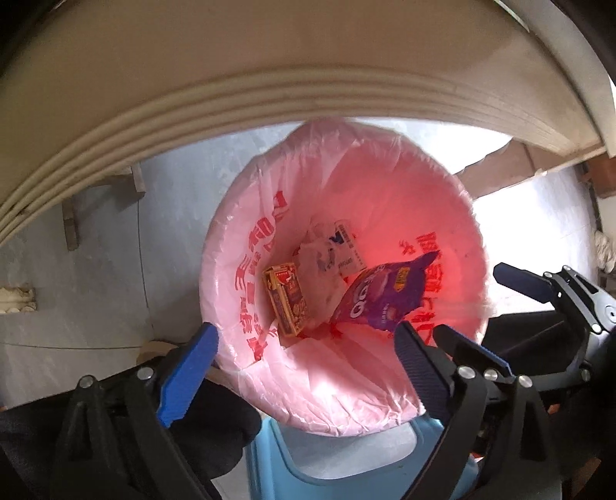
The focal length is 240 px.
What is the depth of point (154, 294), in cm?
38.9
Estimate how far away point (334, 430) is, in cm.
14.9
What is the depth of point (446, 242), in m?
0.22
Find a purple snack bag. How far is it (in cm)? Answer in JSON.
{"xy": [385, 300], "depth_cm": 25.4}
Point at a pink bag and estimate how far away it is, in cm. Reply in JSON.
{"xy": [231, 246], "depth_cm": 17.1}
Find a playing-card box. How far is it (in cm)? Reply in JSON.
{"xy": [287, 304], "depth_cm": 29.1}
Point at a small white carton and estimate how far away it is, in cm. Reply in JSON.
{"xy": [349, 254], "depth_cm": 36.0}
